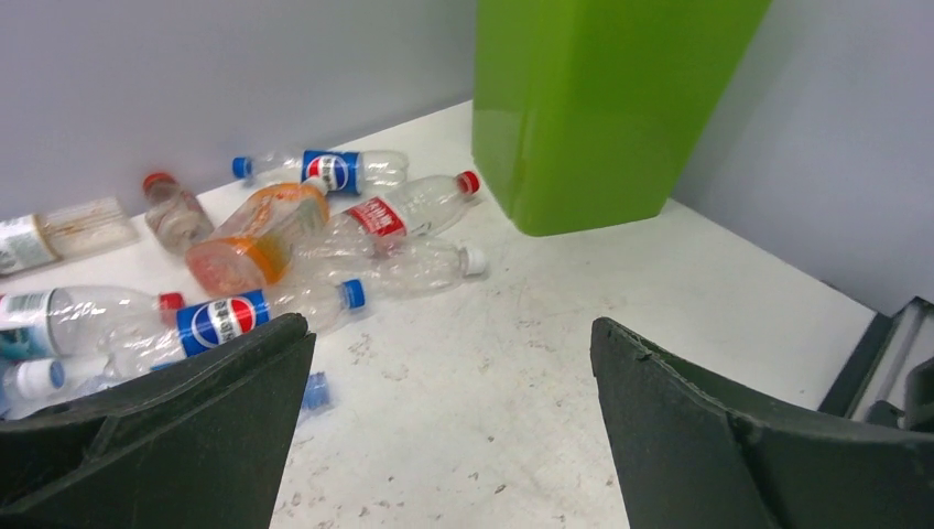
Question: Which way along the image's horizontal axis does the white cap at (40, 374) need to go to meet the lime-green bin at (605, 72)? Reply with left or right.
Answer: Right.

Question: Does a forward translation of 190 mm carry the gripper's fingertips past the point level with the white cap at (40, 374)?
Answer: Yes.

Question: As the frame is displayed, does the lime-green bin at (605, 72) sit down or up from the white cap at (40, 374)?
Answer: Up.

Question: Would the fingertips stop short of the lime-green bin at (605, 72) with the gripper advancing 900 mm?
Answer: No.

